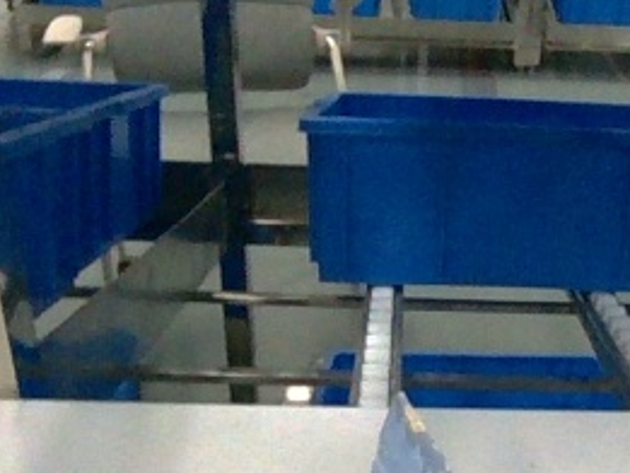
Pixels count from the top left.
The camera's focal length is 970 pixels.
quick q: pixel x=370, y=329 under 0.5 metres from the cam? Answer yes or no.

no

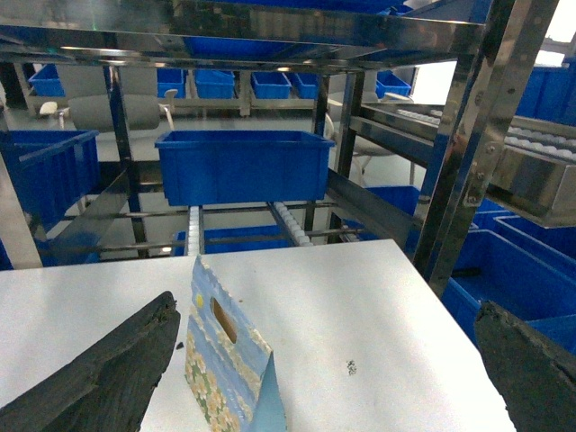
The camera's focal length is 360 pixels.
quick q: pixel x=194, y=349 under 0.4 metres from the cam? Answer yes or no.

yes

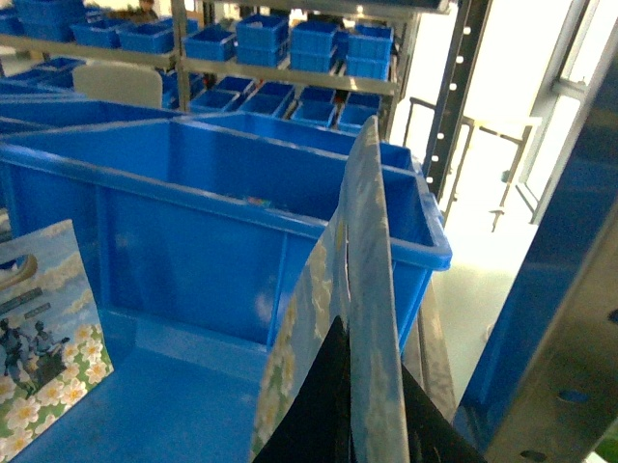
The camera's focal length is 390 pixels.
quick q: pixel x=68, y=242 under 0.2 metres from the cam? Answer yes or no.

no

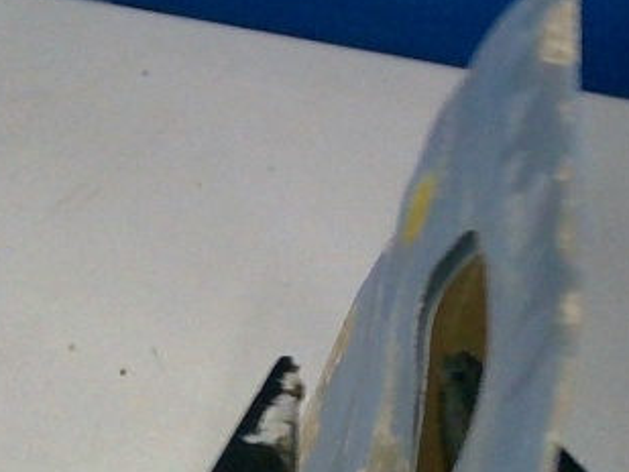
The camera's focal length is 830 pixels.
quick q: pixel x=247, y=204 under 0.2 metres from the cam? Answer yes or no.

no

